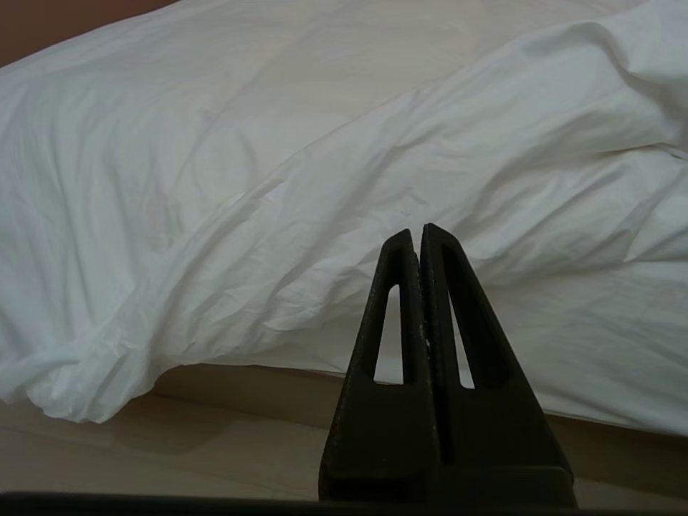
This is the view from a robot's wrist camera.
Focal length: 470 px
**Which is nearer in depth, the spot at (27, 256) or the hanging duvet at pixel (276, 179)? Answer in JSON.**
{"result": "hanging duvet at pixel (276, 179)"}

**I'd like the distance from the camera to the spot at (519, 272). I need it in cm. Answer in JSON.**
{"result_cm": 41.4}

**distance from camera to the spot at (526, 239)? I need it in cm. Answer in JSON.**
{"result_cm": 39.0}

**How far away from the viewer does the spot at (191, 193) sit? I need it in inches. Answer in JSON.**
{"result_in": 20.9}

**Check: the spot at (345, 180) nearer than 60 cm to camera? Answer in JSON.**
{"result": true}

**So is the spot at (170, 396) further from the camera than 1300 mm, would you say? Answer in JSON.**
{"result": false}

